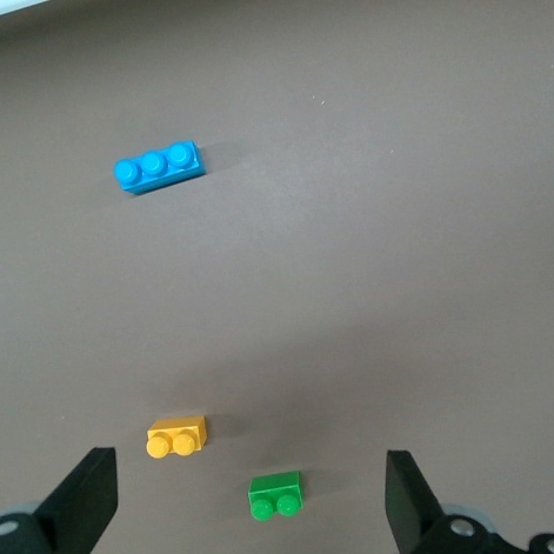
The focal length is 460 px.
To point right at the green two-stud brick located at column 274, row 493, I need to shift zero inches right and nine inches down.
The horizontal and vertical correction to target the blue three-stud brick located at column 175, row 164 is four inches left and seven inches up.
The forward distance from the fingertips along the gripper's pointing direction to the blue three-stud brick located at column 175, row 164 is fifteen inches.
The green two-stud brick located at column 274, row 493 lies at roughly twenty-two inches from the camera.
In this image, the small orange-yellow plastic block located at column 180, row 435 sits on the gripper's left.
